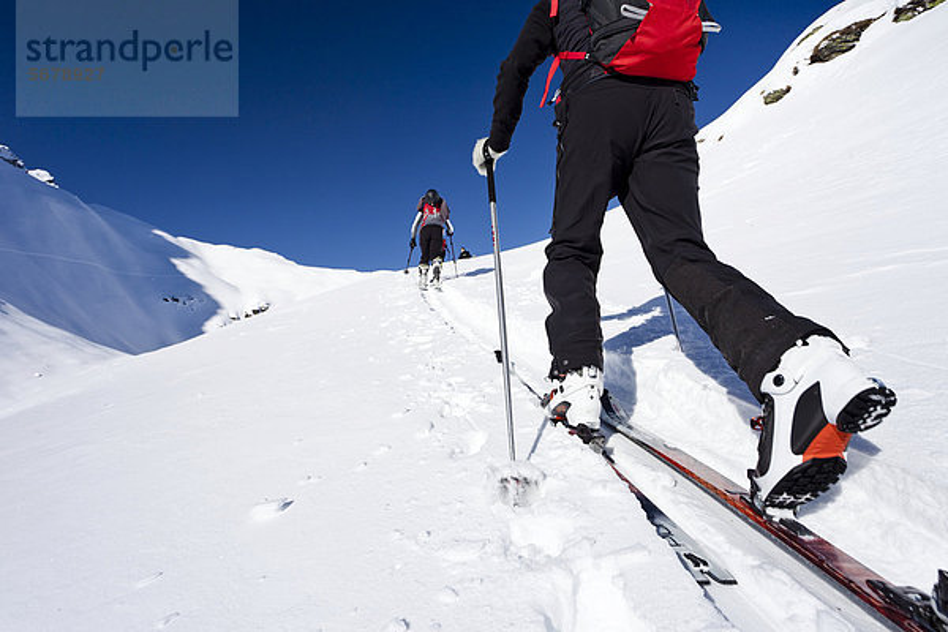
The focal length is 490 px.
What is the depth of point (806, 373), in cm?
90.9
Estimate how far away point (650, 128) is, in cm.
129.2
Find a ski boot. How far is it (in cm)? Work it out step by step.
Position in the image: (811, 422)
Edge pixels: (767, 511), (844, 351)
Size in pixels = √((844 − 767)² + (511 − 351)²) = 178 px
Actual size ≈ 33.2 cm
Depth = focal length × actual size / size in pixels = 490 × 33.2 / 178 = 91.4 cm
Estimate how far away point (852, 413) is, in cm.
85.7
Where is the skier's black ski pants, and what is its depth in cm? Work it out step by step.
Position in the image: (661, 217)
Edge pixels: (572, 94), (759, 397)
Size in pixels = √((759 − 572)² + (397 − 94)²) = 356 px
Actual size ≈ 94.0 cm
Depth = focal length × actual size / size in pixels = 490 × 94.0 / 356 = 129.4 cm
